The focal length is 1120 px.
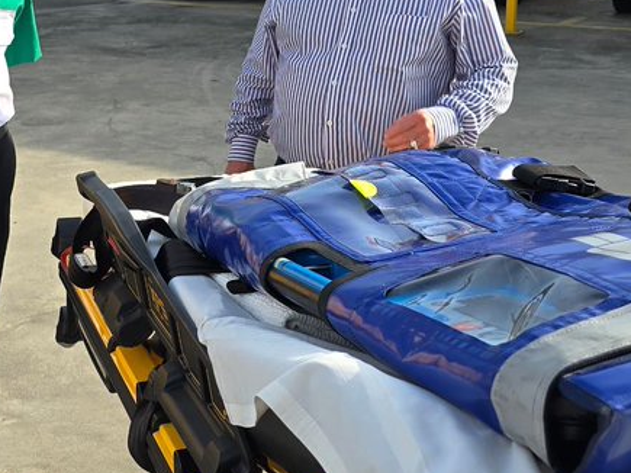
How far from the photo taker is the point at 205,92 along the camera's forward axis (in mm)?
8652

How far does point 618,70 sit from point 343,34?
7425 millimetres

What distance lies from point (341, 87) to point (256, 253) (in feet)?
4.13

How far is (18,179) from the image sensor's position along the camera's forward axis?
632 centimetres

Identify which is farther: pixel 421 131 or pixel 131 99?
pixel 131 99

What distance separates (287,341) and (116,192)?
3.38 feet

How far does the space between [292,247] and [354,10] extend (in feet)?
4.46

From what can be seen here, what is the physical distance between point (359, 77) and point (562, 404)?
72.8 inches

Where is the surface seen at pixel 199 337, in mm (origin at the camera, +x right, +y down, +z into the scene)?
(-174, 149, 1672)

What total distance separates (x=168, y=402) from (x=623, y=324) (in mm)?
820

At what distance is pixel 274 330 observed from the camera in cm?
163

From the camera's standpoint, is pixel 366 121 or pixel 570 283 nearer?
pixel 570 283

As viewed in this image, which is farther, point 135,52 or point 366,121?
point 135,52

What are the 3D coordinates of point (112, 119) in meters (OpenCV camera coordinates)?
(-1.42, -0.81, 7.70)

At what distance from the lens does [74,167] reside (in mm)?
6497

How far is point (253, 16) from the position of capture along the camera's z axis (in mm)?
12882

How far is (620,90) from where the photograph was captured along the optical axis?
9.05 m

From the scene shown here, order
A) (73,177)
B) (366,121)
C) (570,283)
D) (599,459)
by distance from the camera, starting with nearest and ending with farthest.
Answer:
1. (599,459)
2. (570,283)
3. (366,121)
4. (73,177)

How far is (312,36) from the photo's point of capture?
305 centimetres

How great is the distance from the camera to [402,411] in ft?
4.30

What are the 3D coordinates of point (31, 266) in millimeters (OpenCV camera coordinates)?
(-1270, 135, 4929)

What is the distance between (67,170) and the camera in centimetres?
644

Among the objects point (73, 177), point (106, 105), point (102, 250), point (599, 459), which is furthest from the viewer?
point (106, 105)
